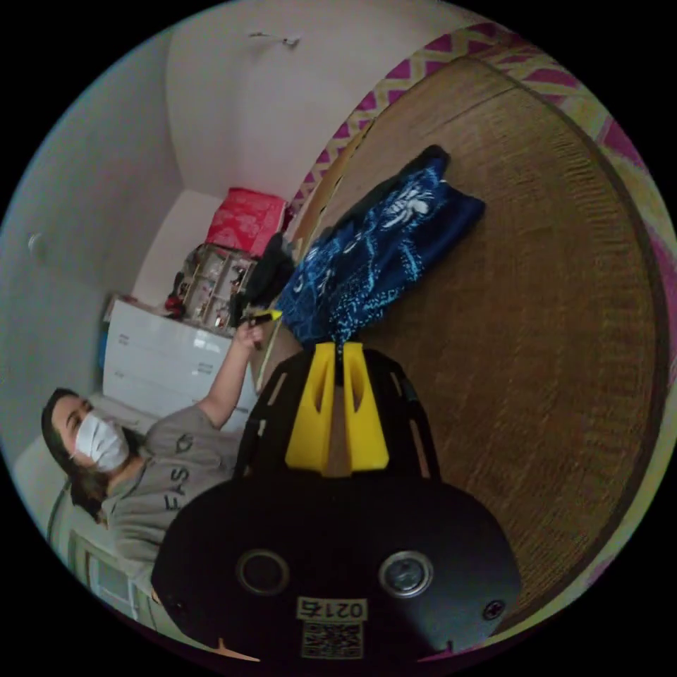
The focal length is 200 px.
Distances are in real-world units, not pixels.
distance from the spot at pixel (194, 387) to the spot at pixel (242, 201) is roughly 2.88 meters
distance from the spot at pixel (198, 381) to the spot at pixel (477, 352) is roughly 3.17 meters
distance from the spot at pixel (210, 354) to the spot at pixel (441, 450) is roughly 3.01 meters
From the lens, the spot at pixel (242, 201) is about 2.38 meters away.
